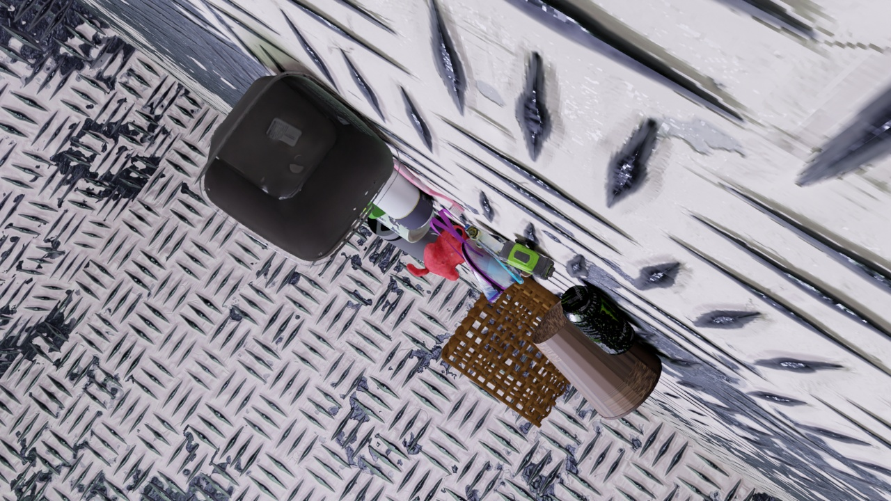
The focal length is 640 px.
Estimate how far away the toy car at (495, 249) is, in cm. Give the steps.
Edge pixels: (466, 227), (529, 274)
Real span parallel to the image plane ≈ 11.8 cm
Span in the image = √((529 − 466)² + (274 − 227)²) = 79 px
Distance from the camera = focal length × real span / span in the image = 640 × 11.8 / 79 = 95.6 cm
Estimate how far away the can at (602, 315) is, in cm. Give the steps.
Edge pixels: (567, 290), (630, 348)
Real span parallel to the image plane ≈ 11.6 cm
Span in the image = √((630 − 567)² + (348 − 290)²) = 86 px
Distance from the camera = focal length × real span / span in the image = 640 × 11.6 / 86 = 86.3 cm
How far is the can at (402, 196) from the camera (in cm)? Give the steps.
Edge pixels: (383, 186), (428, 221)
Real span parallel to the image plane ≈ 9.3 cm
Span in the image = √((428 − 383)² + (221 − 186)²) = 57 px
Distance from the camera = focal length × real span / span in the image = 640 × 9.3 / 57 = 104.4 cm
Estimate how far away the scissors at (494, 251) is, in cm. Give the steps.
Edge pixels: (466, 227), (522, 280)
Real span parallel to the image plane ≈ 12.1 cm
Span in the image = √((522 − 466)² + (280 − 227)²) = 77 px
Distance from the camera = focal length × real span / span in the image = 640 × 12.1 / 77 = 100.6 cm
